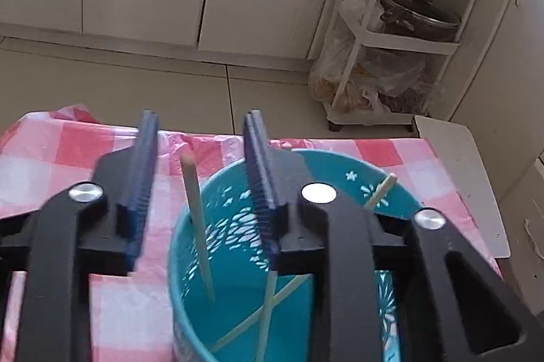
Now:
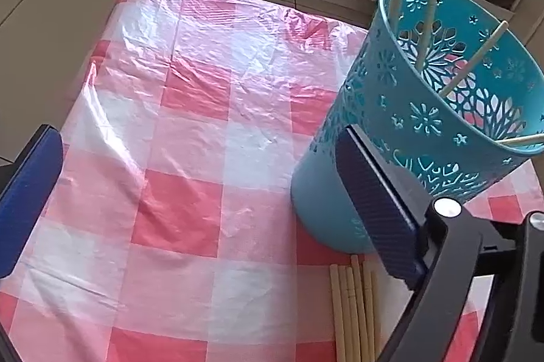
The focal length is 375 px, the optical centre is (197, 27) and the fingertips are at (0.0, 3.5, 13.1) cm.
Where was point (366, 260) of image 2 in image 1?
out of view
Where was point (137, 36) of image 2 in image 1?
[9, 196]
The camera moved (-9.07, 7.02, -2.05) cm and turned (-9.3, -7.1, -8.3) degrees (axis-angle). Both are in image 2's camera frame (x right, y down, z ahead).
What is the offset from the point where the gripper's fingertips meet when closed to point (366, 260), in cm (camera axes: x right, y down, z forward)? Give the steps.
In image 1: out of view, so can't triangulate
Estimated depth ≈ 21.0 cm
Right of the camera ≈ 12.1 cm
Down from the camera ≈ 16.7 cm
From the fingertips = (right, down, depth) - fingertips = (12.1, 16.7, 21.0) - (0.0, 3.5, 13.1) = (12.1, 13.2, 7.9) cm
Between the fingers? no
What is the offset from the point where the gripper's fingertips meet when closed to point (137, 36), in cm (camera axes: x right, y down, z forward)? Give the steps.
In image 1: (9, 196)
Lens distortion: too large to triangulate
Estimated depth ≈ 33.6 cm
Right of the camera = (x - centre x) × depth / focal length = (137 - 197) × 33.6 / 375 = -5.4 cm
Down from the camera = (y - centre y) × depth / focal length = (36 - 27) × 33.6 / 375 = 0.8 cm
From the fingertips = (right, down, depth) - fingertips = (-5.4, 0.8, 33.6) - (0.0, 3.5, 13.1) = (-5.4, -2.7, 20.5) cm
Between the fingers? no
